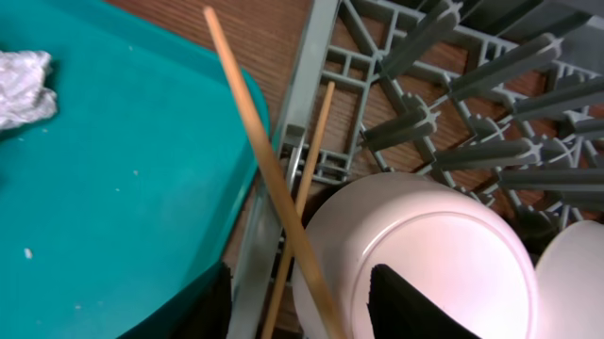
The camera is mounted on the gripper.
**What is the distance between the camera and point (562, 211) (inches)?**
The camera is 8.6 in from point (562, 211).

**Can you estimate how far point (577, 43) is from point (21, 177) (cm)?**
approx 36.9 cm

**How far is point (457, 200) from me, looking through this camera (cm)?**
Looks like 12.9 cm.

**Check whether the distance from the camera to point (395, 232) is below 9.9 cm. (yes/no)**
no

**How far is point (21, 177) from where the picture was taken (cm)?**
The depth is 19.4 cm.

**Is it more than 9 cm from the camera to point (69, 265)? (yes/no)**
yes

